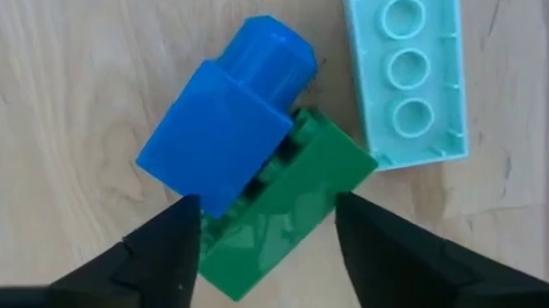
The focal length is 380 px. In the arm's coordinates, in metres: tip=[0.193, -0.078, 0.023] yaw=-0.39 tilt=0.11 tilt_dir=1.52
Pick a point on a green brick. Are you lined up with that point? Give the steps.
Green brick: at (291, 207)
Going straight down, the gripper lands at: (265, 195)
Gap right in the image ≈ 0.009 m
Gap up in the image ≈ -0.003 m
Image right, in the arm's axes = (cos(yaw), sin(yaw)) = (cos(-0.39), sin(-0.39)) = (0.925, -0.380)
Image up, in the arm's axes = (-sin(yaw), cos(yaw)) = (0.380, 0.925)
Move = gap right * image right + gap up * image up = 0.009 * (0.925, -0.380) + (-0.003) * (0.380, 0.925) = (0.007, -0.006) m
Target = tip + move = (0.193, -0.078) + (0.007, -0.006) = (0.200, -0.084) m
Distance to move = sqrt(0.007^2 + (-0.006)^2) = 0.009 m
Lined up (within 0.02 m)? 0.009 < 0.02, so yes
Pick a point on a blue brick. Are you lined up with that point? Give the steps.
Blue brick: at (229, 118)
Going straight down, the gripper lands at: (265, 195)
Gap right in the image ≈ -0.011 m
Gap up in the image ≈ 0.026 m
Image right, in the arm's axes = (cos(yaw), sin(yaw)) = (cos(-0.39), sin(-0.39)) = (0.925, -0.380)
Image up, in the arm's axes = (-sin(yaw), cos(yaw)) = (0.380, 0.925)
Move = gap right * image right + gap up * image up = -0.011 * (0.925, -0.380) + 0.026 * (0.380, 0.925) = (0.000, 0.028) m
Target = tip + move = (0.193, -0.078) + (0.000, 0.028) = (0.193, -0.050) m
Distance to move = sqrt(0.000^2 + 0.028^2) = 0.028 m
Lined up (within 0.02 m)? 0.028 >= 0.02, so no
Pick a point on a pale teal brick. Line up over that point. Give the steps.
Pale teal brick: at (405, 61)
Going straight down, the gripper lands at: (265, 195)
Gap right in the image ≈ 0.043 m
Gap up in the image ≈ 0.042 m
Image right, in the arm's axes = (cos(yaw), sin(yaw)) = (cos(-0.39), sin(-0.39)) = (0.925, -0.380)
Image up, in the arm's axes = (-sin(yaw), cos(yaw)) = (0.380, 0.925)
Move = gap right * image right + gap up * image up = 0.043 * (0.925, -0.380) + 0.042 * (0.380, 0.925) = (0.056, 0.023) m
Target = tip + move = (0.193, -0.078) + (0.056, 0.023) = (0.249, -0.055) m
Distance to move = sqrt(0.056^2 + 0.023^2) = 0.061 m
Lined up before moving (within 0.02 m)? 0.061 >= 0.02, so no
